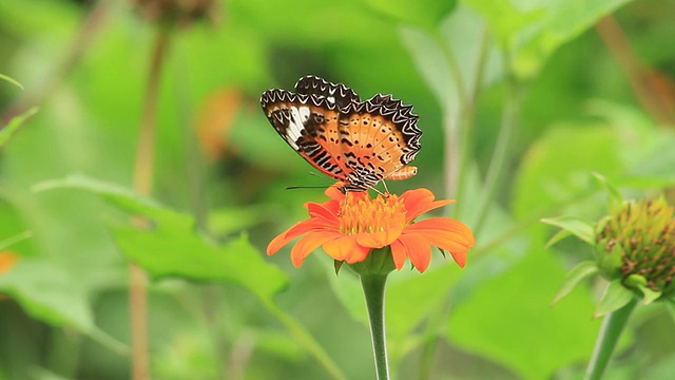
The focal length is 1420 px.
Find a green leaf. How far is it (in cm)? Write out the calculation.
Position in the image: (179, 243)
Edges: (40, 184), (281, 289)
Apparent size = sqrt((281 - 40)^2 + (289 - 184)^2) = 263 px
Actual size ≈ 10.5 cm
Depth = focal length * actual size / apparent size = 1420 * 10.5 / 263 = 56.7 cm
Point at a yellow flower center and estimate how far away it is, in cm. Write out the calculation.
Position in the image: (370, 213)
Edges: (339, 215), (405, 211)
Apparent size = sqrt((405 - 339)^2 + (215 - 211)^2) = 66 px
Actual size ≈ 2.3 cm
Depth = focal length * actual size / apparent size = 1420 * 2.3 / 66 = 49.5 cm
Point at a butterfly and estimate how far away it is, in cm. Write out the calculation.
Position in the image: (345, 132)
Edges: (261, 98), (412, 157)
Apparent size = sqrt((412 - 261)^2 + (157 - 98)^2) = 162 px
Actual size ≈ 5.7 cm
Depth = focal length * actual size / apparent size = 1420 * 5.7 / 162 = 50.0 cm
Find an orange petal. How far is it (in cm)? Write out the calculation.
Position in the image: (444, 230)
Edges: (406, 226), (473, 235)
Apparent size = sqrt((473 - 406)^2 + (235 - 226)^2) = 68 px
Actual size ≈ 2.2 cm
Depth = focal length * actual size / apparent size = 1420 * 2.2 / 68 = 45.9 cm
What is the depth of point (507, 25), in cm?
57.0
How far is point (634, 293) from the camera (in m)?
0.492
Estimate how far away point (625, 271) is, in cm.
49.4
